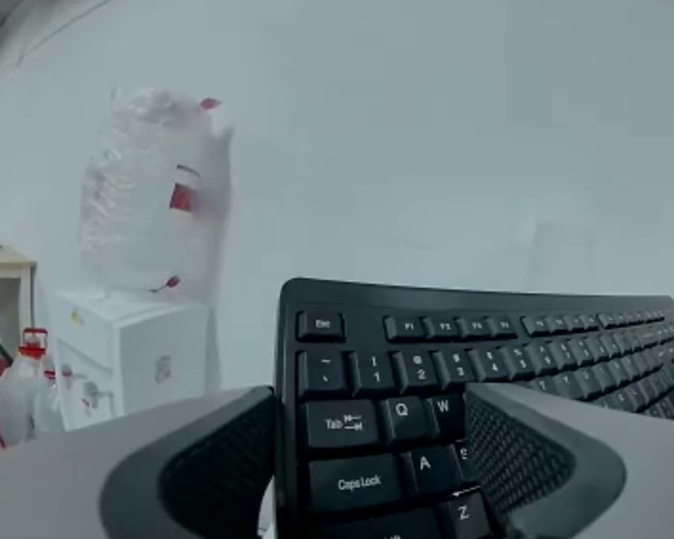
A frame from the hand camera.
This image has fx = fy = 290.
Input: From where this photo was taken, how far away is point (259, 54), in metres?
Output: 0.721 m
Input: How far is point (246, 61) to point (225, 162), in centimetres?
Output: 32.4 cm
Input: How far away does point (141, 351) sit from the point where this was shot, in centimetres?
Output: 55.6 cm
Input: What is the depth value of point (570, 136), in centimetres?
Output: 51.2 cm
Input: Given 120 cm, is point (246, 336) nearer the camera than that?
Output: Yes
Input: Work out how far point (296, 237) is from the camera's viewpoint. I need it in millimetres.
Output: 708 mm
